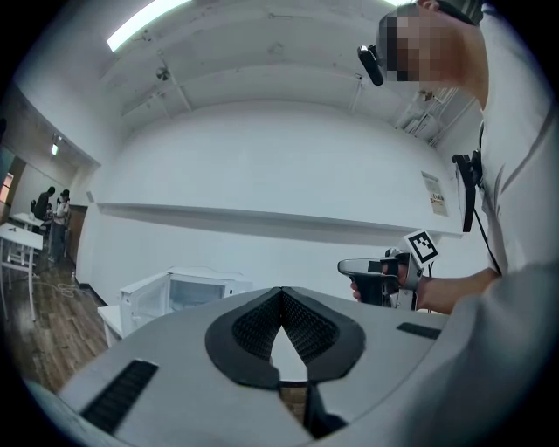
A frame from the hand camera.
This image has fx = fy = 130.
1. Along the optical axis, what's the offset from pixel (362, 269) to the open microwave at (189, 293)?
Around 0.498 m deeper.
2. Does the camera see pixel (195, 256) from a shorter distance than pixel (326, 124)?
yes
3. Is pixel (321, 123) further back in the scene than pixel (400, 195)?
yes
